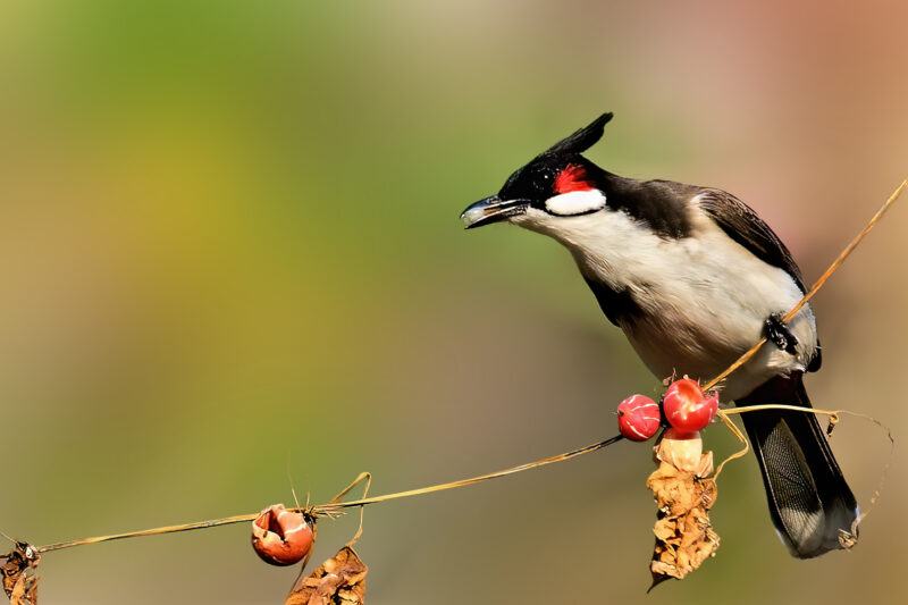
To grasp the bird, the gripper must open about 0.064 metres.
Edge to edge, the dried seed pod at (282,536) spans 0.017 metres.
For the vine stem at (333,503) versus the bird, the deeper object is the bird.
